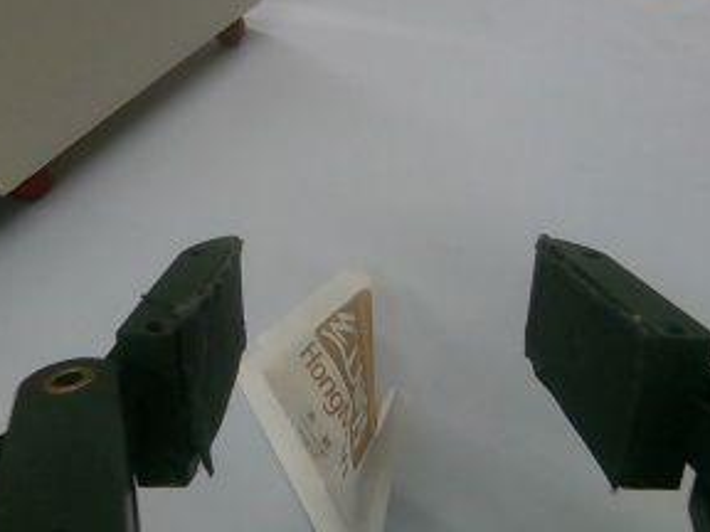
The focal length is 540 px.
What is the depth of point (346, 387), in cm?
13.2
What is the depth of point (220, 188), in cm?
20.6
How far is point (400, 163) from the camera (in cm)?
20.9
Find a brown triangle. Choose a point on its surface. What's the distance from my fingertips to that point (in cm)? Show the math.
Where the fingertips would meet: at (379, 267), depth ≈ 11.2 cm
Brown triangle: at (334, 395), depth ≈ 13.5 cm
Forward = object depth − fingertip depth = 13.5 − 11.2 = 2.3 cm
Right of the fingertips ≈ -1.0 cm
Down from the fingertips ≈ 3.4 cm
Straight-line distance = √(forward² + right² + down²) = √(2.3² + (-1.0)² + 3.4²) = 4.2 cm
